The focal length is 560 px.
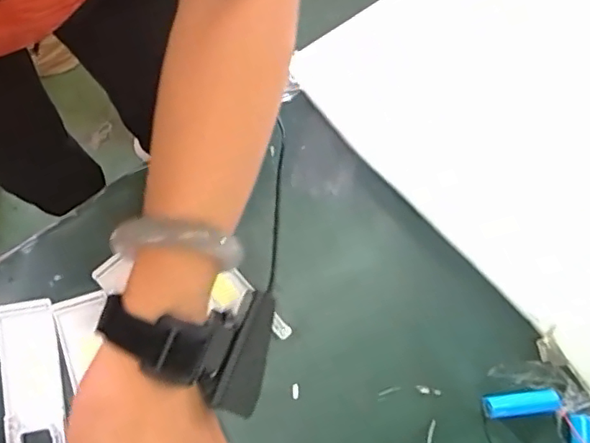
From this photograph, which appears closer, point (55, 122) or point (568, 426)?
point (568, 426)

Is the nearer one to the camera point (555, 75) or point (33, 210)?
point (33, 210)

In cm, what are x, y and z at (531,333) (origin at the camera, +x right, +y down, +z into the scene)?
(16.9, 8.1, 43.6)

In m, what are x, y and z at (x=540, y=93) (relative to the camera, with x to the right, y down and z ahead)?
(0.553, -0.292, 1.381)

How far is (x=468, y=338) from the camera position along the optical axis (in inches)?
16.98

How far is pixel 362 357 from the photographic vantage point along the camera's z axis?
42.3 centimetres

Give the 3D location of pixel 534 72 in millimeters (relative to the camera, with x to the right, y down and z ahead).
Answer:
(521, -328, 1333)

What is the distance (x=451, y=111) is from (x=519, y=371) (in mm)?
1246

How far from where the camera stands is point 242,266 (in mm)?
409

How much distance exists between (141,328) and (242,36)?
0.160 metres

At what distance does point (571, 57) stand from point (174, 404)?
1220 millimetres

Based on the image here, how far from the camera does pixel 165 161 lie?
305mm

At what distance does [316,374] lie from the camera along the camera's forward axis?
41.2 cm

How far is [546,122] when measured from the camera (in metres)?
1.357

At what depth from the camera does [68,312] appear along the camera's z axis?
37.8cm

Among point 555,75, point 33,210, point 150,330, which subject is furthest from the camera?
point 555,75

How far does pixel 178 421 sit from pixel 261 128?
167 millimetres

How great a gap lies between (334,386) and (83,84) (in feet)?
3.175

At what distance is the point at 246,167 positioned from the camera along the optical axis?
31.2 cm

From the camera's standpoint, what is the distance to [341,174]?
44.0cm

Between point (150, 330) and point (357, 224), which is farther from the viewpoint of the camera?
point (357, 224)

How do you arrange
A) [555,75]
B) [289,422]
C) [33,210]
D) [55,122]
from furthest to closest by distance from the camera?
[555,75]
[33,210]
[55,122]
[289,422]

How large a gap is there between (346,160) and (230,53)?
6.65 inches
